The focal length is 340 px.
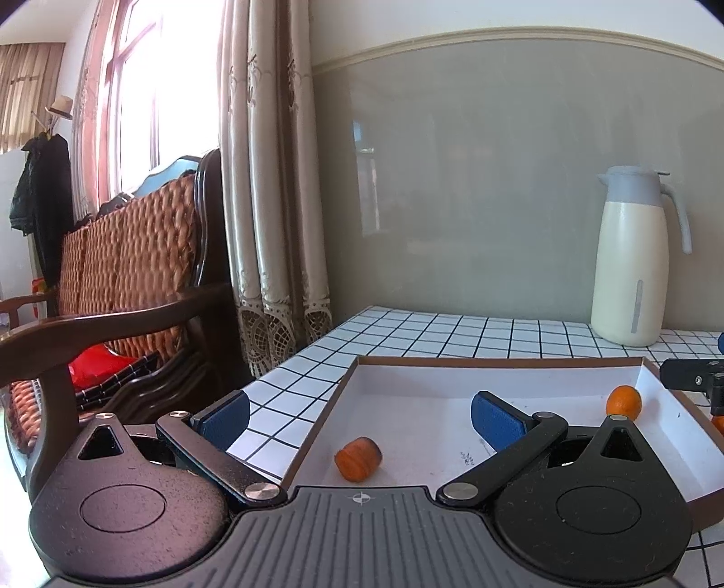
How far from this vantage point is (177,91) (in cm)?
99.3

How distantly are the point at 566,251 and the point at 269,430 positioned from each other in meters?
0.551

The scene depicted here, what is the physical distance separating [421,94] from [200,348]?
2.374 feet

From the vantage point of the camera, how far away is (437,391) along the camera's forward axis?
0.343 meters

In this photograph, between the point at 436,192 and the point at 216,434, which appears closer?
the point at 216,434

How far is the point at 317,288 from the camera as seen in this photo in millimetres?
693

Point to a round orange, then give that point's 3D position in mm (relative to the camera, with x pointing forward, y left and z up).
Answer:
[623, 401], at (235, -240, -82)

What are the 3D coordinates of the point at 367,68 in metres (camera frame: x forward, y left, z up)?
(0.585, -0.011, 0.521)

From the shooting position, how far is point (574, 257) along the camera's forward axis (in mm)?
515

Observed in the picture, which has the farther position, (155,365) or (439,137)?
(155,365)

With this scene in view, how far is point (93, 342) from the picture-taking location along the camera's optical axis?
0.433m

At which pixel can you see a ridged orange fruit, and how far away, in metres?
(359, 458), 0.235 metres

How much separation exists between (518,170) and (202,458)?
2.051ft

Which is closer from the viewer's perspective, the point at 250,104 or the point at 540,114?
the point at 540,114

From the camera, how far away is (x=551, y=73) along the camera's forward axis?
432mm

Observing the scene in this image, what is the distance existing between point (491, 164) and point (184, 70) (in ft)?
4.042

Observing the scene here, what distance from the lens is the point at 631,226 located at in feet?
1.206

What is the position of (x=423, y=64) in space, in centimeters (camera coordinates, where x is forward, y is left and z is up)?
(53.5, -12.3, 49.6)

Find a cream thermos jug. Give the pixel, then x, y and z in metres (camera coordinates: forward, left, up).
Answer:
(631, 260), at (0.375, -0.394, 0.076)

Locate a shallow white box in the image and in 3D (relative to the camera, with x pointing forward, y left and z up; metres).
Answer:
(534,362), at (0.314, -0.177, -0.051)

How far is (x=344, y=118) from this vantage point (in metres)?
0.641
